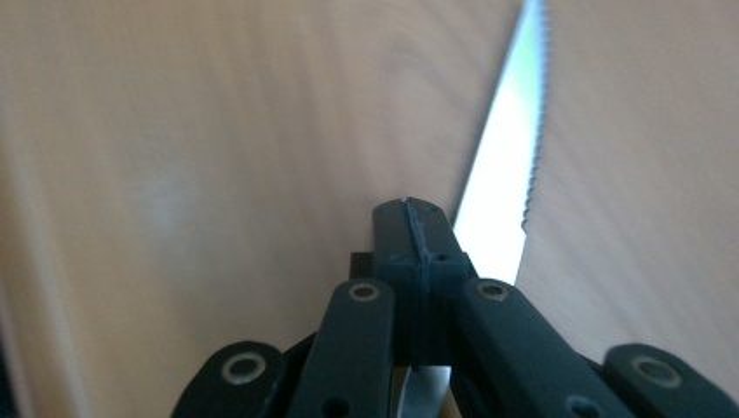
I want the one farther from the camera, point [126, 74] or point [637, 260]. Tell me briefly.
Depth comparison of point [126, 74] and point [637, 260]: the farther is point [126, 74].

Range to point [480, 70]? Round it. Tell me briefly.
Measured from the camera, point [480, 70] is 0.11 m away.

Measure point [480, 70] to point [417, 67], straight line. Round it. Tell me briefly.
The straight-line distance between point [480, 70] and point [417, 67] is 0.02 m.

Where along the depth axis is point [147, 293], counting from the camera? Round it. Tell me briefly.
The camera is separated from point [147, 293] by 0.12 m.

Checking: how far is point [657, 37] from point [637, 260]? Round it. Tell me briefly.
Point [657, 37] and point [637, 260] are 0.07 m apart.

